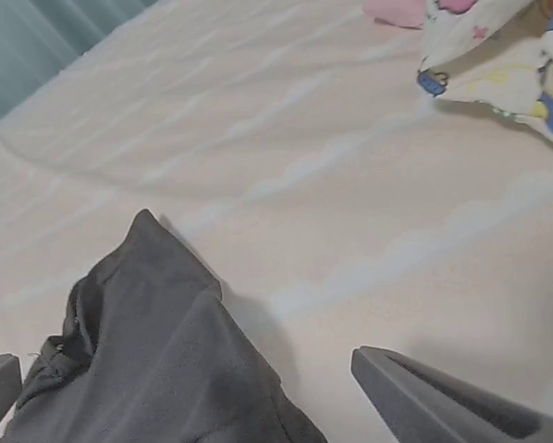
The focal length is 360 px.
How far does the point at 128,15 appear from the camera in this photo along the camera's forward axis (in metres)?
1.103

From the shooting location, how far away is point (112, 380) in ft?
0.550

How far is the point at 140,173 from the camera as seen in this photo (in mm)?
298

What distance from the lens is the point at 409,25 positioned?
24.4 centimetres

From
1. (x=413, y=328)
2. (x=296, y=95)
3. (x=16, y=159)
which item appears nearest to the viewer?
(x=413, y=328)

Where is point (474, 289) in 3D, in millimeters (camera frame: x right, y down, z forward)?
(77, 27, 139)

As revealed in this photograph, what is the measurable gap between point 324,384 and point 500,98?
14.3 centimetres

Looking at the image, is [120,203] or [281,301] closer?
[281,301]

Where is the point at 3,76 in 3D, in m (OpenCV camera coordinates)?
(-1.109, -0.597, 1.149)

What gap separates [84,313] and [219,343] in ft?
0.369

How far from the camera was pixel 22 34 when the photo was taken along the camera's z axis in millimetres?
1045

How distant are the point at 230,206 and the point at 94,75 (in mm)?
576

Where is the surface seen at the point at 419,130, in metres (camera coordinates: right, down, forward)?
(0.078, -0.046, 0.194)

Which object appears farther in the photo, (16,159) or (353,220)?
(16,159)

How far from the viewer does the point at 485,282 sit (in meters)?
0.139

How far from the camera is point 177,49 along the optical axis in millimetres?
456

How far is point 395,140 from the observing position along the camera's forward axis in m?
0.198

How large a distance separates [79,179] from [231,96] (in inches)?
7.44

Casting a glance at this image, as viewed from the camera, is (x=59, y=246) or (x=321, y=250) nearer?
(x=321, y=250)

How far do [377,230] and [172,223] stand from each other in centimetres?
13.3

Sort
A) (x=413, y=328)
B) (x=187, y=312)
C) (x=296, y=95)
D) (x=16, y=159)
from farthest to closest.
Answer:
(x=16, y=159), (x=296, y=95), (x=187, y=312), (x=413, y=328)

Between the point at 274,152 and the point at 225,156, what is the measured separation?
4.2cm

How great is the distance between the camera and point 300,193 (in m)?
0.207
